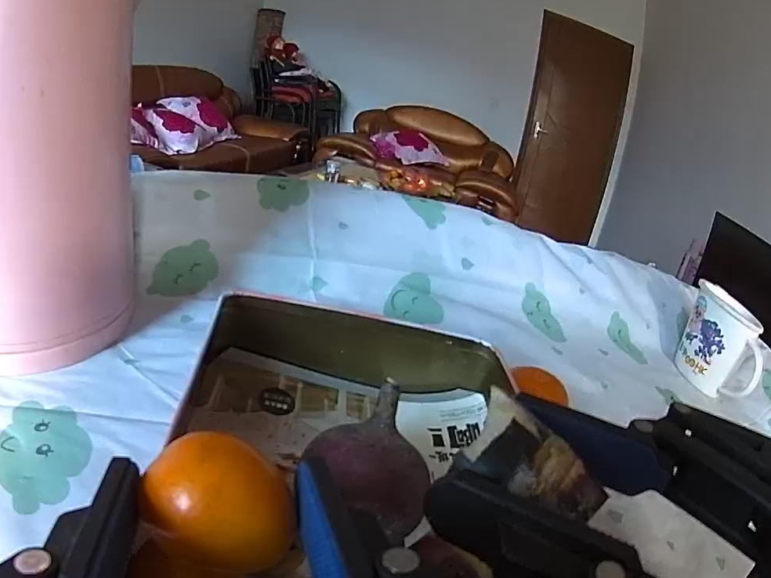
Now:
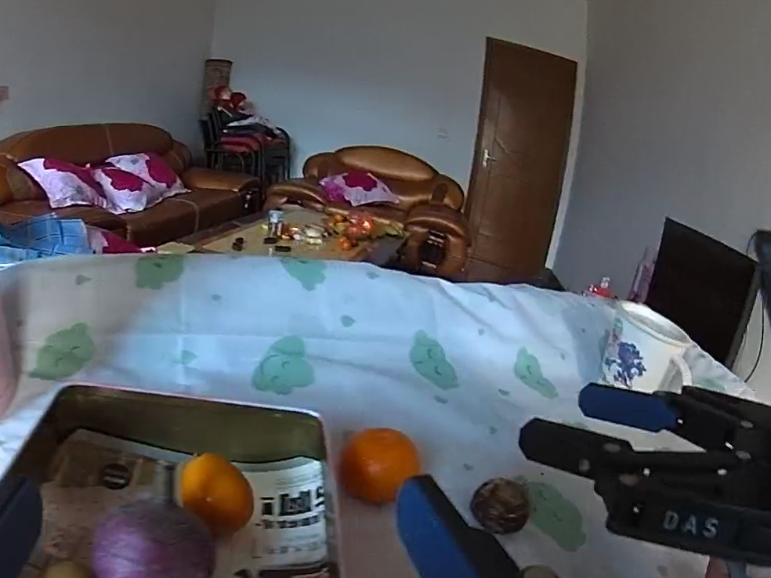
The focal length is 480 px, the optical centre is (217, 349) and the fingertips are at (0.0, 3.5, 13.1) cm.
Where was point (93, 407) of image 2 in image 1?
[253, 323]
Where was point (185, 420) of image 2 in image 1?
[346, 344]
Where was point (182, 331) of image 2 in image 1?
[312, 257]
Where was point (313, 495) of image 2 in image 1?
[480, 428]
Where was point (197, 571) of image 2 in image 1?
[420, 507]
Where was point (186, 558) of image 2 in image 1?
[416, 491]
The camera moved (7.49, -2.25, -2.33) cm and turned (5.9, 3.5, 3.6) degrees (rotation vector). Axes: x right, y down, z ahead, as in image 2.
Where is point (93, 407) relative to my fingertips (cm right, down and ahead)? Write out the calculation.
In image 1: (253, 323)
Lens distortion: small
Corrected for the turn = (253, 323) rotated by (-5.9, -3.5, -3.6) degrees = (223, 371)
Shift in x = 223 - 93 = 130 px
Pixels from centre = 223 - 217 = 6 px
Depth = (focal length * move right - pixels from centre * move ahead) / shift = (480 * 7.49 - 6 * (-2.33)) / 130 = (3595.2 - (-13.98)) / 130 = 3609.18 / 130 = 27.8 cm
Right of the camera ~ -7.4 cm
Down from the camera ~ 3.5 cm
From the fingertips = (right, down, depth) - fingertips = (-7.4, 3.5, 27.8) - (0.0, 3.5, 13.1) = (-7.4, 0.0, 14.7) cm
Between the fingers? no
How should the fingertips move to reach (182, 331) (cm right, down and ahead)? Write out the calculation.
In image 1: (312, 257)
Lens distortion: small
Corrected for the turn = (312, 257) rotated by (-5.9, -3.5, -3.6) degrees = (276, 303)
Shift in x = 276 - 182 = 94 px
Pixels from centre = 276 - 217 = 59 px
Depth = (focal length * move right - pixels from centre * move ahead) / shift = (480 * 7.49 - 59 * (-2.33)) / 94 = (3595.2 - (-137.47)) / 94 = 3732.67 / 94 = 39.7 cm
Right of the camera = (x - centre x) * depth / focal length = (182 - 217) * 39.7 / 480 = -2.9 cm
Down from the camera = (y - centre y) * depth / focal length = (331 - 349) * 39.7 / 480 = -1.5 cm
From the fingertips = (right, down, depth) - fingertips = (-2.9, -1.5, 39.7) - (0.0, 3.5, 13.1) = (-2.9, -5.0, 26.6) cm
Between the fingers? no
